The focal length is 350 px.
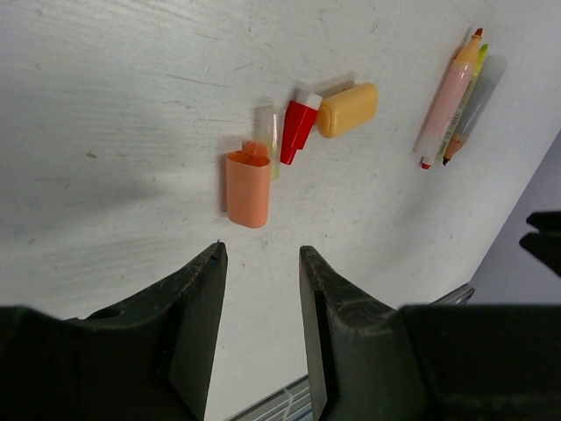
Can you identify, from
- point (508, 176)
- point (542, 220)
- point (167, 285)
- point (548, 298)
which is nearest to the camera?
point (167, 285)

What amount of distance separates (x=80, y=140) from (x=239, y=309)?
0.540 feet

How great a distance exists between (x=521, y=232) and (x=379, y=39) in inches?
26.93

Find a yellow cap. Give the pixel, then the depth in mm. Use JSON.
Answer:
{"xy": [347, 110], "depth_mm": 194}

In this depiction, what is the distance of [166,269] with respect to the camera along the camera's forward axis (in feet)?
0.629

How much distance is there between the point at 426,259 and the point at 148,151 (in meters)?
0.431

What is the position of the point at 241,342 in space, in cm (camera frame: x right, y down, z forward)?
(-2.6, 10.5, 28.0)

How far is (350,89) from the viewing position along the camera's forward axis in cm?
20.1

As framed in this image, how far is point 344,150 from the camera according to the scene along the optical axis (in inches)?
9.45

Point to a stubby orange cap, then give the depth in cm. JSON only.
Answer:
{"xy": [248, 189], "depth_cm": 17.6}

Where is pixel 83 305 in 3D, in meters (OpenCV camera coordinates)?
(-0.094, 0.046, 0.169)

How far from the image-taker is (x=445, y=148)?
319mm

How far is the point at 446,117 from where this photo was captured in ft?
0.930

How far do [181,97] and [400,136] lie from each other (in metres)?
0.192

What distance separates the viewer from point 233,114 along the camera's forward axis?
170mm

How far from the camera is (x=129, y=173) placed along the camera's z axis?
151 mm

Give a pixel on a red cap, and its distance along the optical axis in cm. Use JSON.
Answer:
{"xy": [296, 132], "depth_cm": 18.8}

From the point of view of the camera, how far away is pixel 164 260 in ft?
0.617

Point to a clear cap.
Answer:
(268, 140)

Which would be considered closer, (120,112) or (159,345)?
(159,345)
